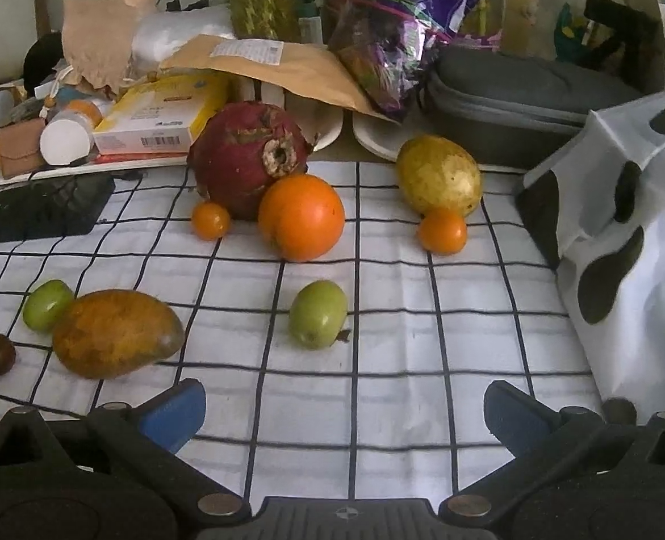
Prompt: Does the spot at x=36, y=522 appear deeper in the image than the spot at x=282, y=401?
[a] No
[b] Yes
Response: [a]

Prompt: Compute the depth of the spot at x=406, y=387 in camera coordinates.
[a] 203 mm
[b] 126 mm
Response: [a]

Prompt: The spot at x=522, y=233 and the spot at x=115, y=18: which is further from the camera?
[a] the spot at x=115, y=18
[b] the spot at x=522, y=233
Response: [a]

Prompt: I'd like the distance from the camera to the spot at x=516, y=178.
[a] 535 mm
[b] 323 mm
[c] 195 mm
[d] 887 mm
Response: [b]

Prompt: Report the depth value at the spot at x=68, y=360.
[a] 384 mm
[b] 187 mm
Response: [b]

Prompt: Taking depth into account, what's the distance between the spot at x=36, y=522 and the spot at x=516, y=178?
[a] 198 mm
[b] 360 mm
[c] 109 mm
Response: [b]

